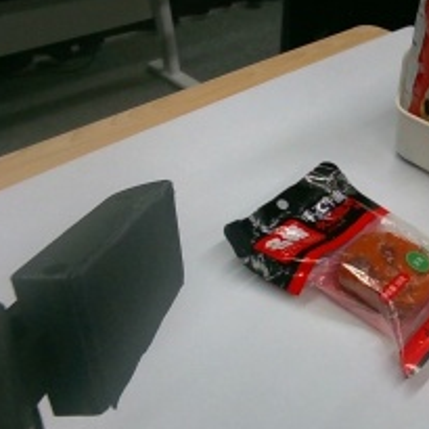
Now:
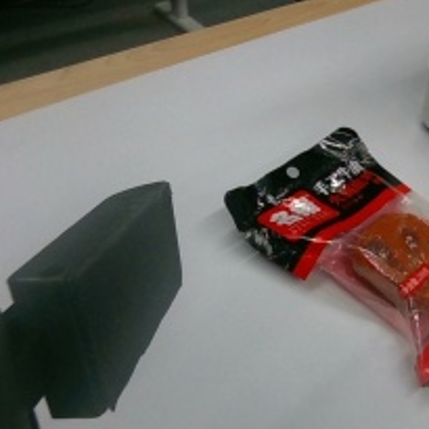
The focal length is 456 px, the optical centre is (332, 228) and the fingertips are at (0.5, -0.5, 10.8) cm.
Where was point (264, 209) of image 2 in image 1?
[259, 237]
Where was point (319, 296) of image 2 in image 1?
[311, 309]
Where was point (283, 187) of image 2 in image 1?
[275, 217]
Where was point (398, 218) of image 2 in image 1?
[378, 236]
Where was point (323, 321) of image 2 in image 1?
[316, 330]
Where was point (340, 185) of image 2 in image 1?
[325, 212]
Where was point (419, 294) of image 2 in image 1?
[398, 299]
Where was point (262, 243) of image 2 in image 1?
[259, 267]
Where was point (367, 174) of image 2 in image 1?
[348, 201]
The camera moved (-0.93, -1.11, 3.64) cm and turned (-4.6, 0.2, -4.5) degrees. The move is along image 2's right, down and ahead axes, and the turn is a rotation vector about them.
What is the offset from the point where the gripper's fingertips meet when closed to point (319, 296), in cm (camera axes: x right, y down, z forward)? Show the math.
In image 1: (311, 309)
Lens distortion: small
Without the rotation = (311, 309) rotated by (4.6, -0.2, 4.5) degrees = (305, 270)
Disparity in y = 270 − 296 = -26 px
Pixels from centre = 270 − 228 = 42 px
Depth = (focal length × move down − pixels from centre × move ahead) / disparity = (456 × (-1.11) − 42 × 3.64) / (-26) = (-506.16 − 152.88) / (-26) = -659.04 / (-26) = 25.3 cm
Right of the camera = (x − centre x) × depth / focal length = (319 − 332) × 25.3 / 456 = -0.7 cm
Down from the camera = (y − centre y) × depth / focal length = (296 − 228) × 25.3 / 456 = 3.8 cm
Offset = (right, down, depth) − fingertips = (-0.7, 3.8, 25.3) − (0.5, -0.5, 10.8) = (-1.2, 4.3, 14.5) cm
Between the fingers? no
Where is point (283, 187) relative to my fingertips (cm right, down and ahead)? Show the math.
In image 1: (275, 217)
Lens distortion: small
Without the rotation = (275, 217) rotated by (4.6, -0.2, 4.5) degrees = (276, 176)
Disparity in y = 176 − 187 = -11 px
Pixels from centre = 176 − 228 = -52 px
Depth = (focal length × move down − pixels from centre × move ahead) / disparity = (456 × (-1.11) − (-52) × 3.64) / (-11) = (-506.16 − (-189.28)) / (-11) = -316.88 / (-11) = 28.8 cm
Right of the camera = (x − centre x) × depth / focal length = (283 − 332) × 28.8 / 456 = -3.1 cm
Down from the camera = (y − centre y) × depth / focal length = (187 − 228) × 28.8 / 456 = -2.6 cm
Offset = (right, down, depth) − fingertips = (-3.1, -2.6, 28.8) − (0.5, -0.5, 10.8) = (-3.6, -2.1, 18.0) cm
Between the fingers? no
